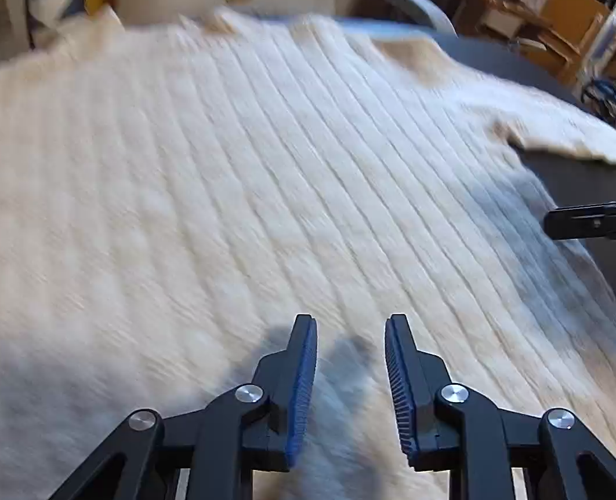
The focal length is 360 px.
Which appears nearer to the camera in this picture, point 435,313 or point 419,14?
point 435,313

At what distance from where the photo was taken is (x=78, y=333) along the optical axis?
0.118 m

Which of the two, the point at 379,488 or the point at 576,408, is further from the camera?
the point at 576,408

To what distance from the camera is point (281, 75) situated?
243mm

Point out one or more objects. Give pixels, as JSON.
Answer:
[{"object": "white cable-knit sweater", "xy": [236, 172]}]

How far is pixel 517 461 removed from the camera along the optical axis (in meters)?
0.061

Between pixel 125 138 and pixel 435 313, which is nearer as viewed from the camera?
pixel 435 313

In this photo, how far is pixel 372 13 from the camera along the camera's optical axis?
1.164 metres

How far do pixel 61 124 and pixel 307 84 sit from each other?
0.570 ft

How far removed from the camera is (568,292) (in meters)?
0.175

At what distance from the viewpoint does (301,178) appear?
0.186 m

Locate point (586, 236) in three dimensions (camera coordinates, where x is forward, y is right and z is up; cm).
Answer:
(16.4, 16.3, 0.7)

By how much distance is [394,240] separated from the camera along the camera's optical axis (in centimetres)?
17.3

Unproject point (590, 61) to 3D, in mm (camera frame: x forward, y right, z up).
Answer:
(1125, 1318, 898)

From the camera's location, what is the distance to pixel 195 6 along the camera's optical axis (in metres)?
0.561

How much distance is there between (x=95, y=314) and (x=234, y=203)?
0.082m

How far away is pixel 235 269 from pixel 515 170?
0.214 meters

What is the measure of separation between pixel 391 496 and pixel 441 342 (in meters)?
0.070
